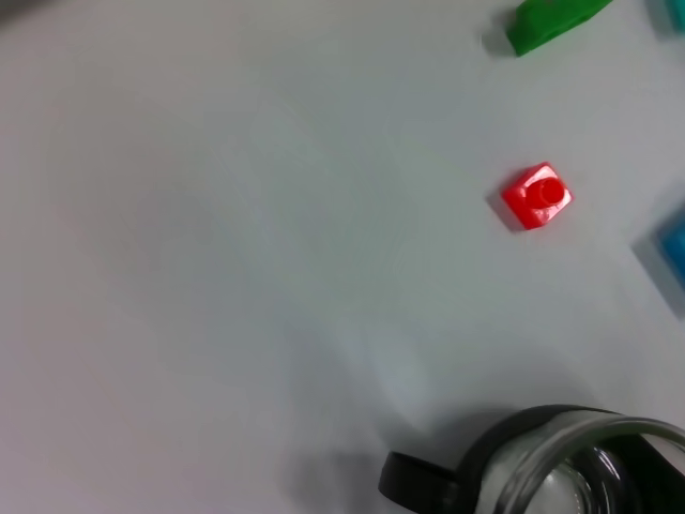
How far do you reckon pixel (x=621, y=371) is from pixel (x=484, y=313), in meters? 0.053 meters
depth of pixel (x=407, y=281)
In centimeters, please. 21.1 centimeters
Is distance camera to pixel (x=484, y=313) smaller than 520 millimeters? yes
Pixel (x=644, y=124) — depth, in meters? 0.239 meters
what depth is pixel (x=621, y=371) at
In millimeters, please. 225 millimeters
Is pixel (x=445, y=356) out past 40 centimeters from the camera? no
